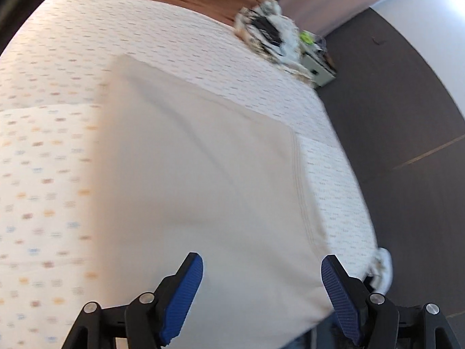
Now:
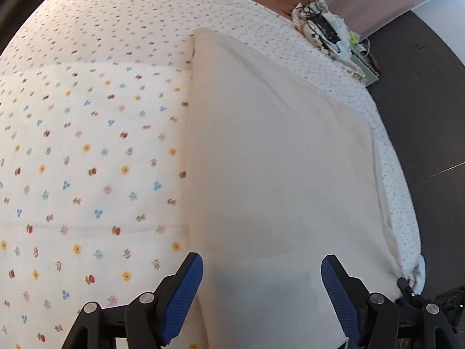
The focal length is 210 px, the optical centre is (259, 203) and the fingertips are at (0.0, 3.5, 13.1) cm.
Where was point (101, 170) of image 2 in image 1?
[34, 215]
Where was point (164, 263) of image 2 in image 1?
[87, 289]
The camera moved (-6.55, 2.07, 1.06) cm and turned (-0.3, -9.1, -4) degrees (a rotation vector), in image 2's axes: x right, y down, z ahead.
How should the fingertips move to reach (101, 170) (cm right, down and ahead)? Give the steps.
Match in image 1: (34, 215)
Lens distortion: too large to triangulate
Depth by eye ≈ 12.3 cm
Right of the camera ≈ -11.8 cm
Down from the camera ≈ -2.4 cm
Offset = (right, down, depth) - fingertips = (-11.8, -2.4, 12.3) - (0.0, 3.5, 13.1) = (-11.8, -5.9, -0.8) cm
If I closed now, would that point be between the fingertips? no
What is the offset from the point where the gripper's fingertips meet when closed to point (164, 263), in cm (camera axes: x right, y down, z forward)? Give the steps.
Match in image 1: (87, 289)
Lens distortion: too large to triangulate
Depth by eye ≈ 13.1 cm
Right of the camera ≈ -6.6 cm
Down from the camera ≈ 4.2 cm
Offset = (right, down, depth) - fingertips = (-6.6, 4.2, 13.1) - (0.0, 3.5, 13.1) = (-6.6, 0.7, 0.0) cm
If I closed now, would that point be between the fingertips? no
